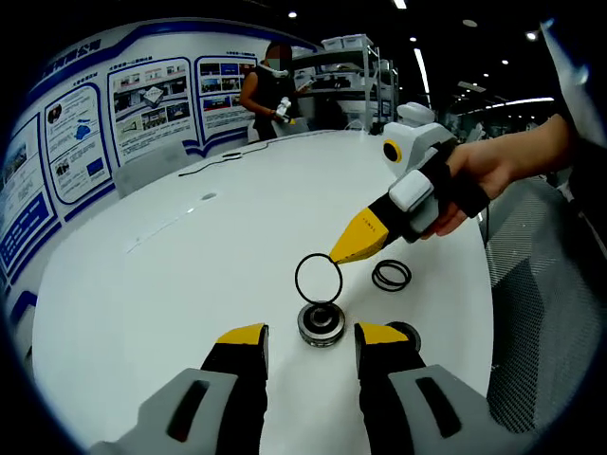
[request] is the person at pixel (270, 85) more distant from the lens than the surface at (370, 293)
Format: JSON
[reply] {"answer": true}
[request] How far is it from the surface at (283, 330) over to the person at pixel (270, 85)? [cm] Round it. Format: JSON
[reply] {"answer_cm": 177}
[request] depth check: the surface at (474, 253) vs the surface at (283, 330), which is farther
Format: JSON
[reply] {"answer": "surface at (474, 253)"}
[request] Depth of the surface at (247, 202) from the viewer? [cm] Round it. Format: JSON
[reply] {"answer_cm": 42}
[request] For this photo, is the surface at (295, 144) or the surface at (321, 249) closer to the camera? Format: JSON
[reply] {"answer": "surface at (321, 249)"}
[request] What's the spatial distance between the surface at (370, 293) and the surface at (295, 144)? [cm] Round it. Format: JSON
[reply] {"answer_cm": 98}
